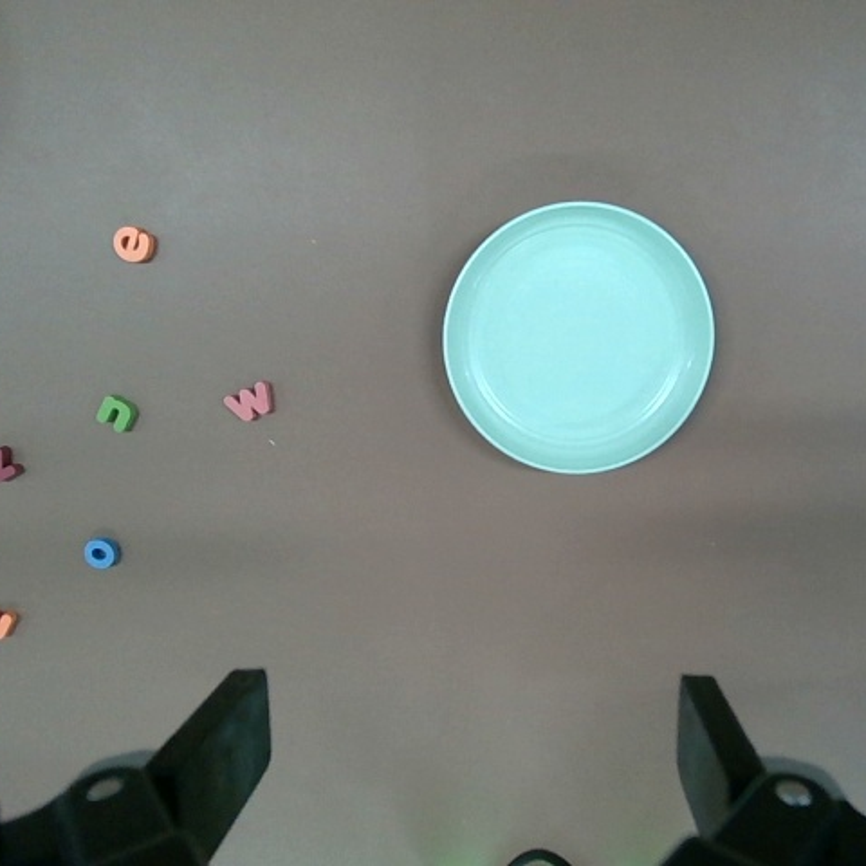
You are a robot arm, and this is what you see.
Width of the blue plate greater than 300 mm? No.
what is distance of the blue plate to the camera 527 mm.
